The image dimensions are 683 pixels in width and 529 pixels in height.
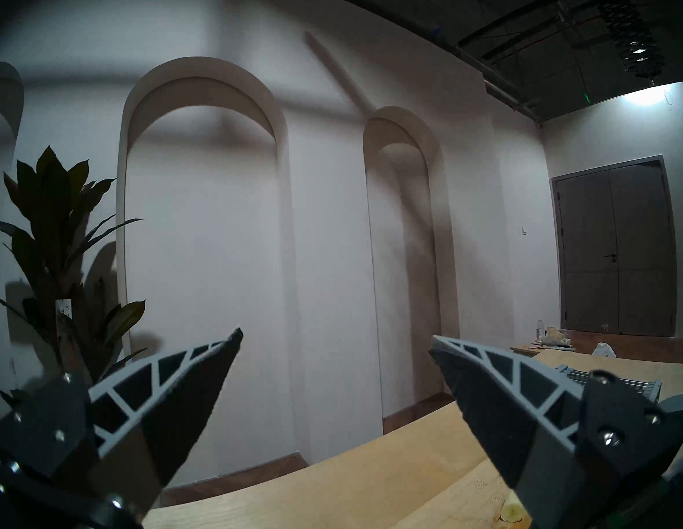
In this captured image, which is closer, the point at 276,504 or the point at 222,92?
the point at 276,504

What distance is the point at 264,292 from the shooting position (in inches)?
61.57

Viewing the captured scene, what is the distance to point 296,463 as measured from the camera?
59.87 inches

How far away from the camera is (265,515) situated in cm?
33.6

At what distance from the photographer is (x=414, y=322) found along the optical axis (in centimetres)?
214.8

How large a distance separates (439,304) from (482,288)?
1.352 ft

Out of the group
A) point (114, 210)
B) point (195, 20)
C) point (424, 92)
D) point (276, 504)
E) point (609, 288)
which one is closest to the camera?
point (276, 504)

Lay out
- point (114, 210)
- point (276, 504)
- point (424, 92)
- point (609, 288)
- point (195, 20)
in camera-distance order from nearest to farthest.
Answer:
point (276, 504), point (114, 210), point (195, 20), point (424, 92), point (609, 288)

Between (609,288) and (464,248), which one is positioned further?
(609,288)

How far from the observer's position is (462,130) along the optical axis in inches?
92.44

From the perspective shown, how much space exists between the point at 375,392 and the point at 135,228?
1592 mm

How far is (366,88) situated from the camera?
1.794m

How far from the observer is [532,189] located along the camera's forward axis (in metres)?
3.470

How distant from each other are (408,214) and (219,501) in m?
2.098

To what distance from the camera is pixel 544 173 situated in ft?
12.314

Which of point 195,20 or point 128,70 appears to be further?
point 195,20

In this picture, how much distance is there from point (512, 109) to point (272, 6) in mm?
3416

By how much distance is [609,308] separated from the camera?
3111mm

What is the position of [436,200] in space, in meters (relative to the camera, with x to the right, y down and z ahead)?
(0.782, -0.527, 2.263)

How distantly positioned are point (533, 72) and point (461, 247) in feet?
15.174

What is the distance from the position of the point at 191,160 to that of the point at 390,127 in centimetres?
150.0

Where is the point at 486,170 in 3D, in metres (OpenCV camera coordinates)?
(1.350, -0.868, 2.493)

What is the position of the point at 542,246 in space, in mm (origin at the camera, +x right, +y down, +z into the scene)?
(2700, -239, 3516)
